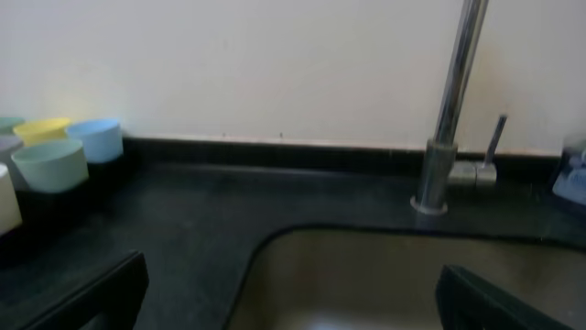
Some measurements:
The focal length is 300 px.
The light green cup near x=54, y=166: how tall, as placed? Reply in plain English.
It stands 92 mm high.

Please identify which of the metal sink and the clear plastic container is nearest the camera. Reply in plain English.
The metal sink, it seems.

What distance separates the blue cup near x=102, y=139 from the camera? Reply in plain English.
It's about 472 mm away.

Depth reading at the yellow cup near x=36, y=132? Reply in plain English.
Roughly 470 mm from the viewpoint.

